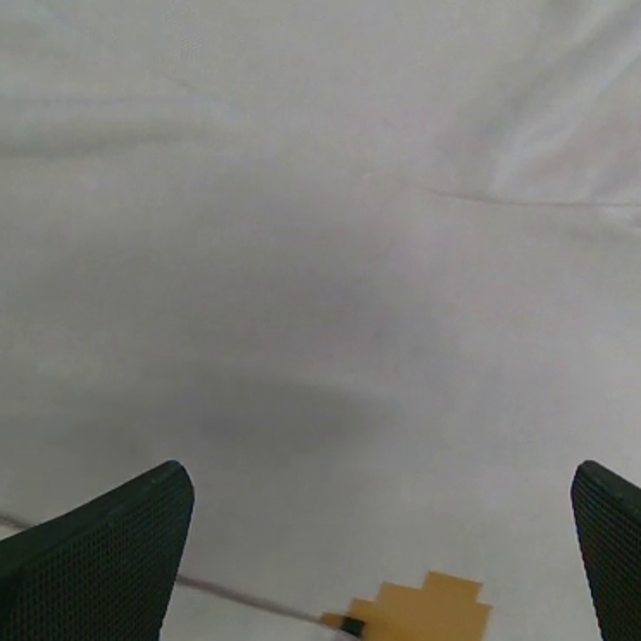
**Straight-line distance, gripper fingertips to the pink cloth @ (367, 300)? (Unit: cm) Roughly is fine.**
6cm from the fingertips.

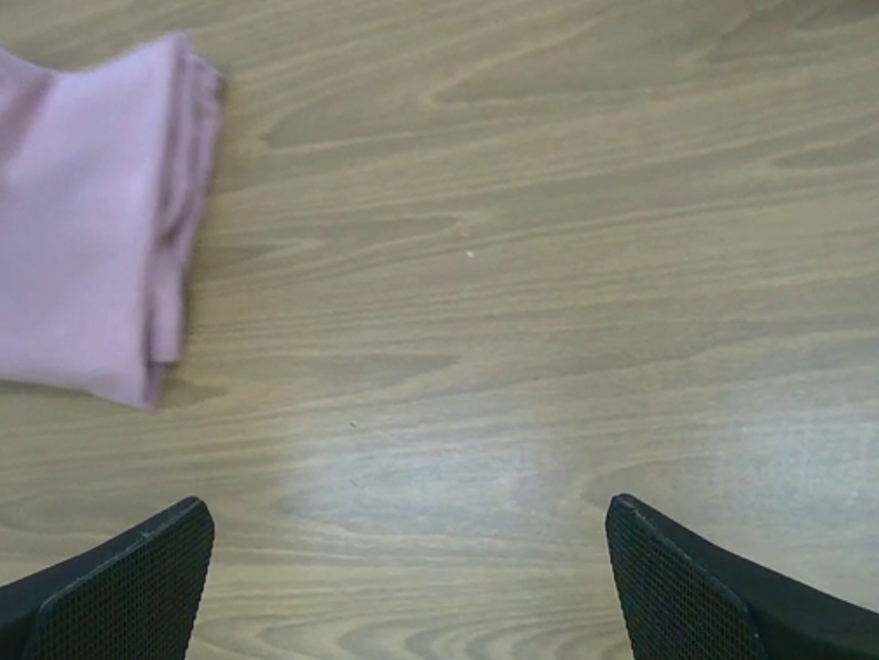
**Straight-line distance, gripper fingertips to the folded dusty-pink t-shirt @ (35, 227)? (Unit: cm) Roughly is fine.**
39cm from the fingertips.

